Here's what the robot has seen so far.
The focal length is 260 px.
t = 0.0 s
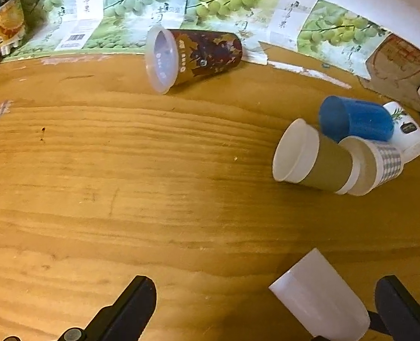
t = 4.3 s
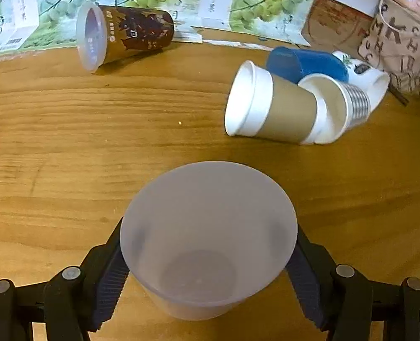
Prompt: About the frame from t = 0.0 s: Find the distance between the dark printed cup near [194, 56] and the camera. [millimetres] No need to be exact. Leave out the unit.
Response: 291

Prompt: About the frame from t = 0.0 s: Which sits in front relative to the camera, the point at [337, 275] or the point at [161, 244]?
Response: point at [337, 275]

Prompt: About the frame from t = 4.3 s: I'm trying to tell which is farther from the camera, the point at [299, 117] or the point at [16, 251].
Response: point at [299, 117]

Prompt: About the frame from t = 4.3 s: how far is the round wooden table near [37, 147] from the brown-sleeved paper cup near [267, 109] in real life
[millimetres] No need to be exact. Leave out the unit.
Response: 210

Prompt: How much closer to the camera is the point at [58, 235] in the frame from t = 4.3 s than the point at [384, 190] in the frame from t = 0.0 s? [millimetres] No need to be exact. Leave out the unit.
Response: 151

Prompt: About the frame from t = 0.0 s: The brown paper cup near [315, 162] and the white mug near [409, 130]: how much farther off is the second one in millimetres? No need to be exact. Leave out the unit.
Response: 50

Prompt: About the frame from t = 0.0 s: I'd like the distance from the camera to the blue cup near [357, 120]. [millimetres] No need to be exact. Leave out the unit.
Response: 285

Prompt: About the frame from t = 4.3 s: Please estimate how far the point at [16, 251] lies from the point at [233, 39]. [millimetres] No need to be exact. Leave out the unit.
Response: 409

